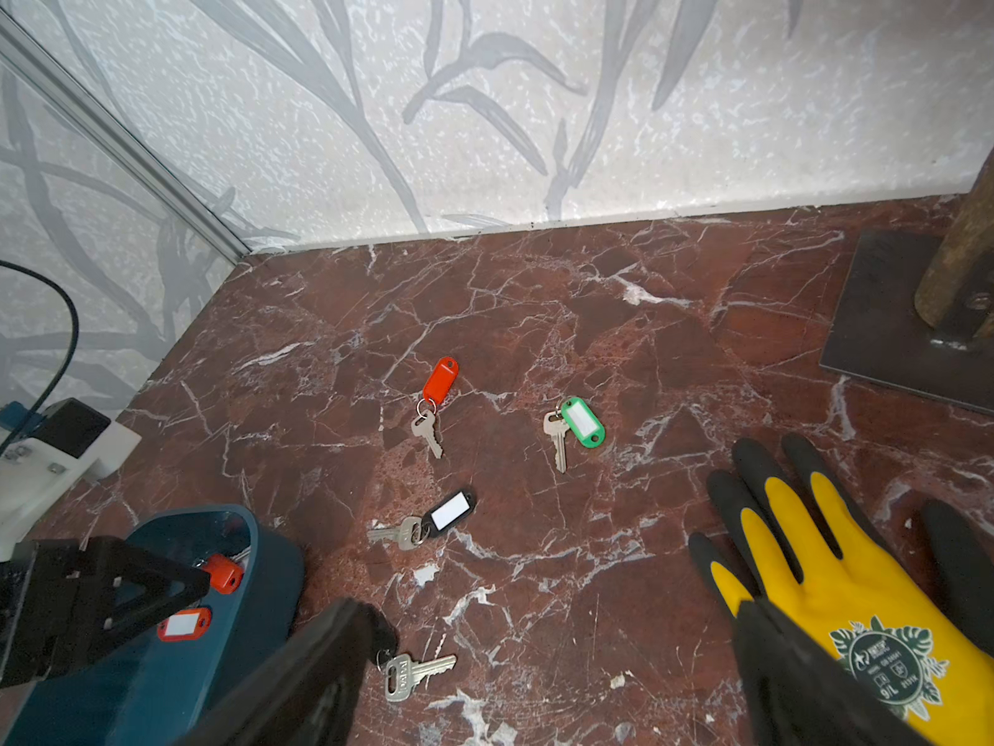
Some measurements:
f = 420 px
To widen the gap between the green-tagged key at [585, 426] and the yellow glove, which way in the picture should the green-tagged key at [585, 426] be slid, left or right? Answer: left
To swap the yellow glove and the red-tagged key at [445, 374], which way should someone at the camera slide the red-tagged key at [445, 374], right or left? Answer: right
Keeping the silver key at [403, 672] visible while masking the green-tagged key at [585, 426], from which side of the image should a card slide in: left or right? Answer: right
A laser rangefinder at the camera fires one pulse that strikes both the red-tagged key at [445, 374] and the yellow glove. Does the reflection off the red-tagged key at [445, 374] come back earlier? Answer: no
